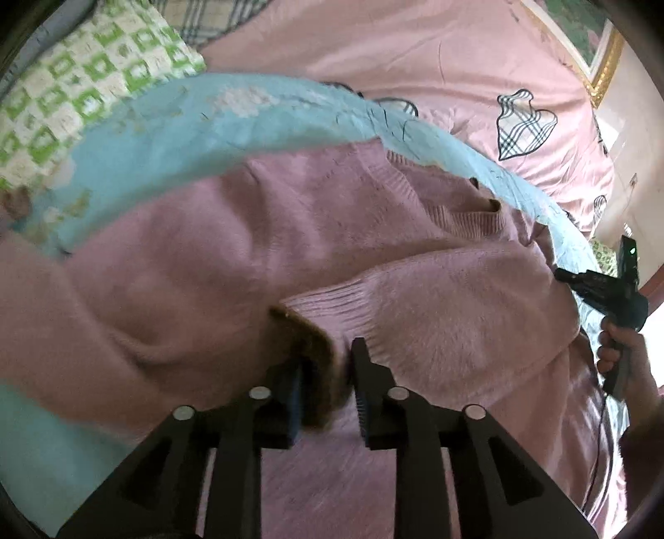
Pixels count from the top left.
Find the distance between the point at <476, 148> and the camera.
391 mm.

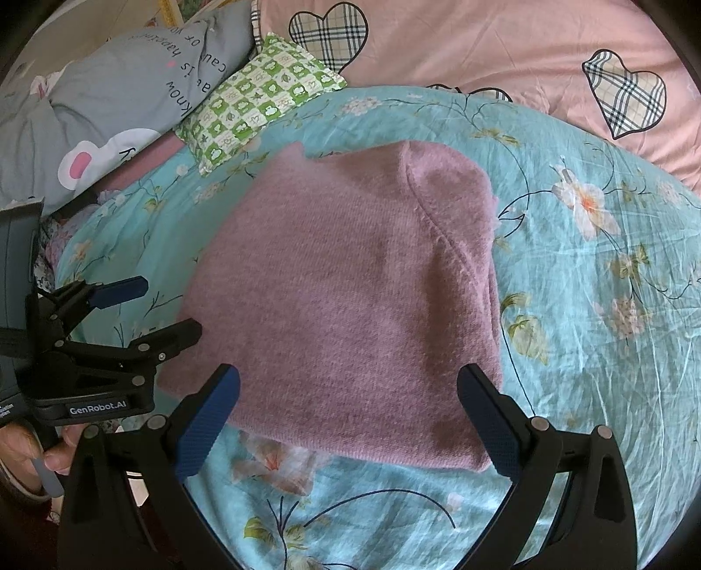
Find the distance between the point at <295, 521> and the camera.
119 mm.

